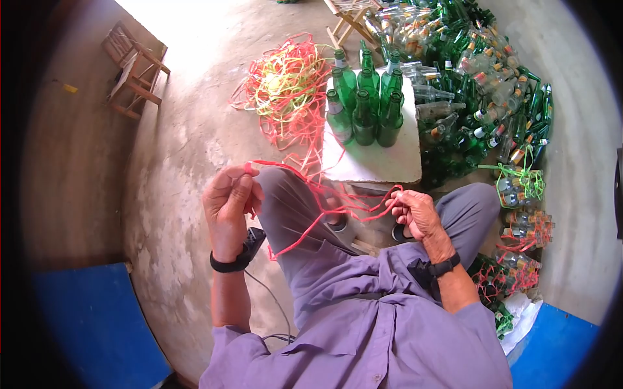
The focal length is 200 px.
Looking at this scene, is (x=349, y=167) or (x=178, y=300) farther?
(x=178, y=300)

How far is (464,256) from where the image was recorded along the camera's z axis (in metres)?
0.35

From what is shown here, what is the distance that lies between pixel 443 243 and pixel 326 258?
0.26 m

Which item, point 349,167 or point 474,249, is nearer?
point 474,249

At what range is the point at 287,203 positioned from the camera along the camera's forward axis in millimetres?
408

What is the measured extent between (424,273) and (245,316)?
38.2 centimetres

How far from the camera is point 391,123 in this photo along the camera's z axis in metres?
0.47

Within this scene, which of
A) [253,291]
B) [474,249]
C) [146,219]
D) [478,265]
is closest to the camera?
[474,249]

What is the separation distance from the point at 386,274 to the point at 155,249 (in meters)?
1.42

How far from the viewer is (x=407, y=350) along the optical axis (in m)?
0.20

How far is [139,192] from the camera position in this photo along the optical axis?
104.0 cm

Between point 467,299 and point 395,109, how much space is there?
0.46 m

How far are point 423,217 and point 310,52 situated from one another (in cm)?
105.9

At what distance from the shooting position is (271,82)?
0.87m

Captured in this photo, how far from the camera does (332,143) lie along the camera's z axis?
648mm

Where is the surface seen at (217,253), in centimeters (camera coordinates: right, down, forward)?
(-16.1, 8.8, 25.9)

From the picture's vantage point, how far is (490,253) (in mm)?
715

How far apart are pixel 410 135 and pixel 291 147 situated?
531 millimetres

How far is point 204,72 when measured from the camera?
1.06 m

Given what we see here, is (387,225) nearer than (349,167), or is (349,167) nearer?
(349,167)

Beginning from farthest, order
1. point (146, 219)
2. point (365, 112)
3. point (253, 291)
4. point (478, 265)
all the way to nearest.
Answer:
point (146, 219)
point (253, 291)
point (478, 265)
point (365, 112)

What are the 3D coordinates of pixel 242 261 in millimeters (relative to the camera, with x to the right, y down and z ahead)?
(-135, 110, 295)

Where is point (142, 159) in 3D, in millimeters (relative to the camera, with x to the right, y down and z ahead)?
(-1488, -287, 1102)
